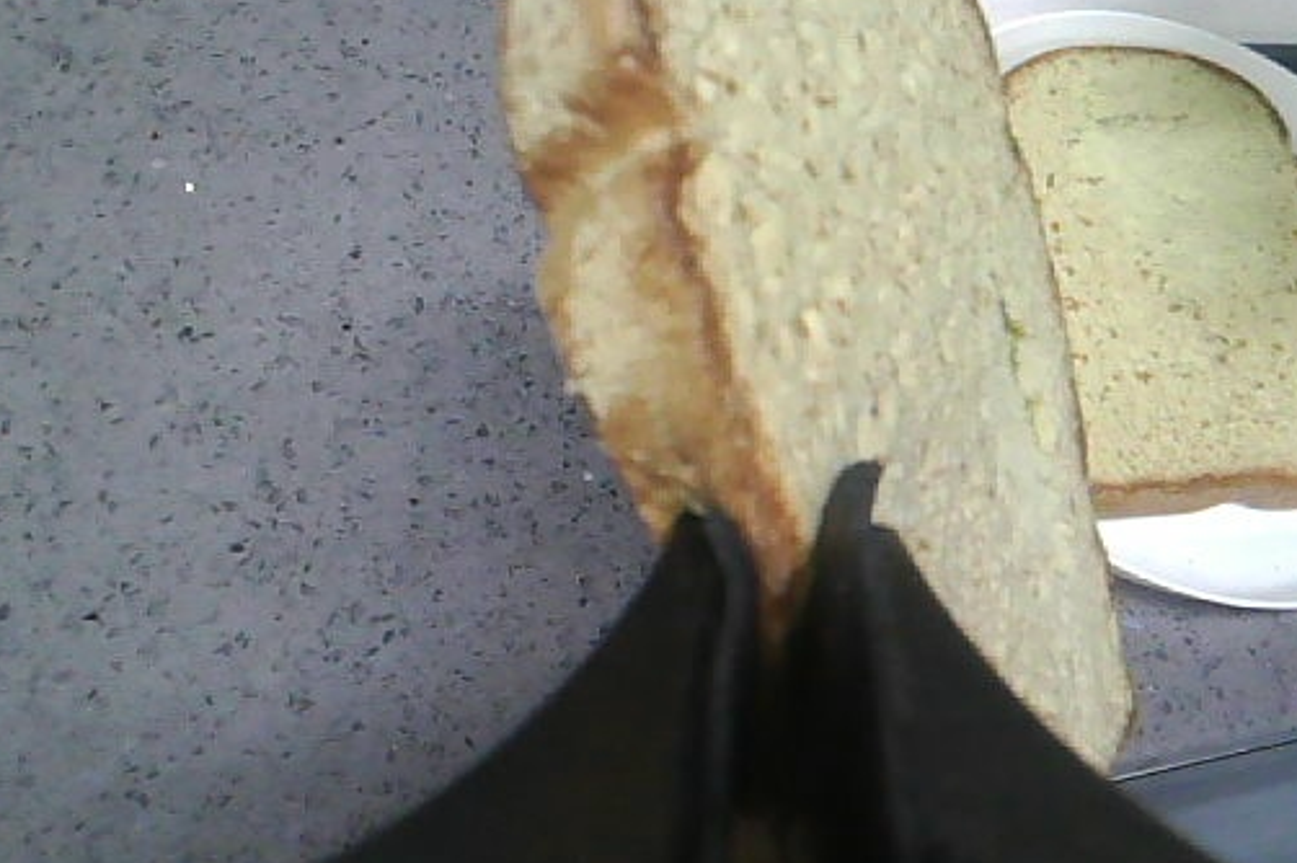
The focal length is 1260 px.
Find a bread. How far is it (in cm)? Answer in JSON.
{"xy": [1241, 378], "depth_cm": 31.7}
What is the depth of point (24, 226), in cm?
28.7
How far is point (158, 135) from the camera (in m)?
0.306
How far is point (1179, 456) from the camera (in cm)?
30.3
